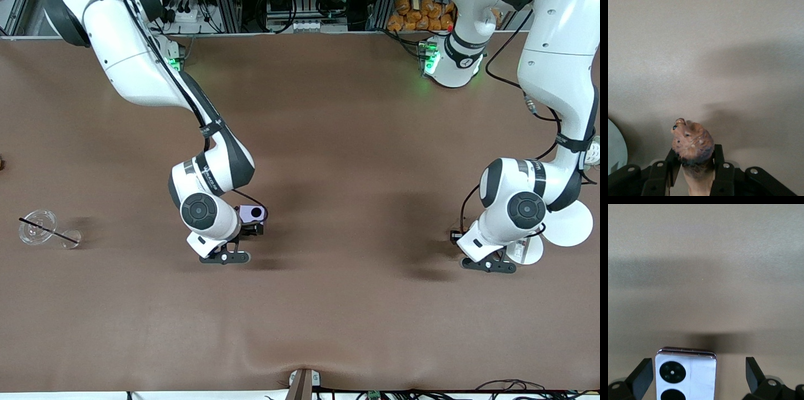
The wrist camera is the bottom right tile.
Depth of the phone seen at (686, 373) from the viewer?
18.5 cm
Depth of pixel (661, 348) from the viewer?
19.6 cm
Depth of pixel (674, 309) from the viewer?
18.3 cm
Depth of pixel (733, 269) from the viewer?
16.8 cm
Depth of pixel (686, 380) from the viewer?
18.7 cm
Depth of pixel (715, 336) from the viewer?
18.9 cm
